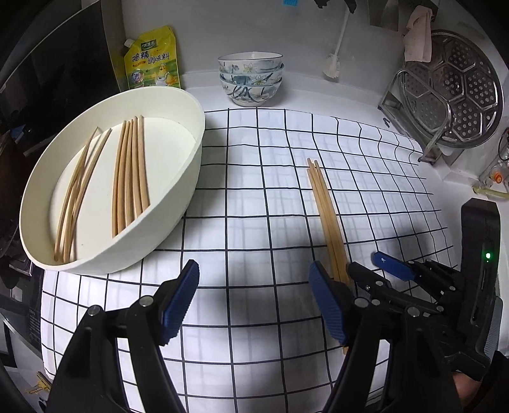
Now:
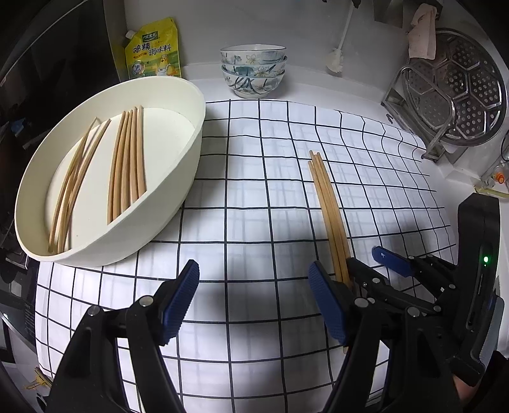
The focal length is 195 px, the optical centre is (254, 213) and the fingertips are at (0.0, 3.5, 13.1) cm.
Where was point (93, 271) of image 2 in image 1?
[98, 278]
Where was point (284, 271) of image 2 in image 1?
[282, 277]
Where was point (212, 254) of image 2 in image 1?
[214, 261]
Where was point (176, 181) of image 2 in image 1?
[180, 192]
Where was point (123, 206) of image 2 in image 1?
[127, 215]
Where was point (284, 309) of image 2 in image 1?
[283, 313]
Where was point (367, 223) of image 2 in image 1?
[363, 228]
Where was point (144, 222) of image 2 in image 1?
[149, 232]
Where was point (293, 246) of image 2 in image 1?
[291, 253]
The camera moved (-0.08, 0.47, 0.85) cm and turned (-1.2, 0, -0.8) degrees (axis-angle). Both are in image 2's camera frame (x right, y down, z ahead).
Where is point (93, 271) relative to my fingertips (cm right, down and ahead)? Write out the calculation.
Same point in image 1: (98, 278)
Lens distortion: too large to triangulate
Estimated depth ≈ 15.7 cm
Right of the camera ≈ -18.3 cm
Down from the camera ≈ 6.6 cm
From the fingertips = (right, down, depth) − fingertips = (-18.3, 6.6, 15.7) − (0.0, 3.5, 13.1) = (-18.3, 3.1, 2.6) cm
Between the fingers? no
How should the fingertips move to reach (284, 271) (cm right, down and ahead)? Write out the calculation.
Same point in image 1: (282, 277)
Lens distortion: small
With the camera's turn undone = (282, 277) rotated by (1.2, 0, 0.8) degrees = (281, 273)
Shift in x = 281 − 284 = -3 px, too small to triangulate
Estimated depth ≈ 18.4 cm
Right of the camera ≈ 2.9 cm
Down from the camera ≈ 5.7 cm
From the fingertips = (right, down, depth) − fingertips = (2.9, 5.7, 18.4) − (0.0, 3.5, 13.1) = (2.9, 2.2, 5.3) cm
Between the fingers? no
